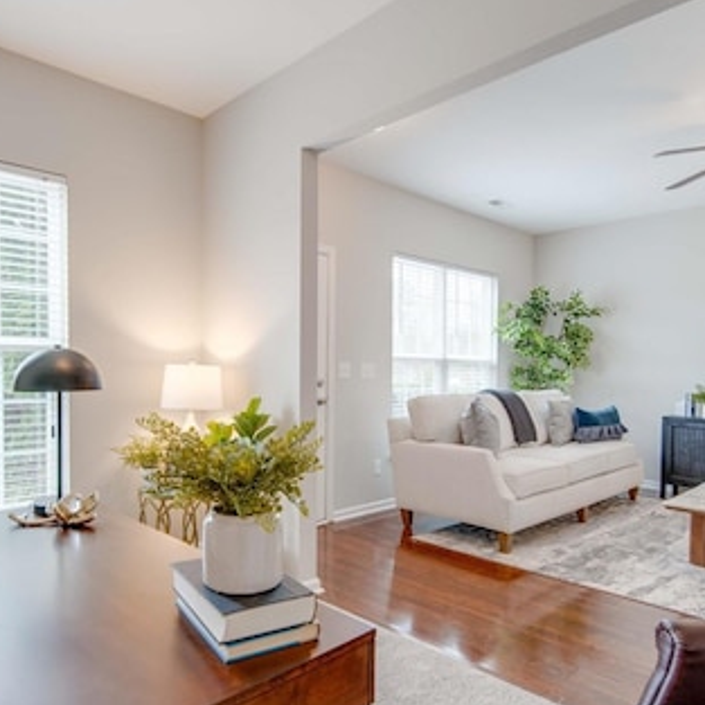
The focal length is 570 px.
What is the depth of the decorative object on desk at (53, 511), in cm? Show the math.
Endpoints: (7, 514), (97, 514)
Physical size ≈ 26.3 cm
Apparent size = 97 - 7 = 90 px
Depth = focal length * physical size / apparent size = 570 * 26.3 / 90 = 166.6 cm
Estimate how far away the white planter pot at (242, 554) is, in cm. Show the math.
Endpoints: (236, 516), (236, 597)
Physical size ≈ 13.7 cm
Apparent size = 597 - 516 = 81 px
Depth = focal length * physical size / apparent size = 570 * 13.7 / 81 = 96.4 cm
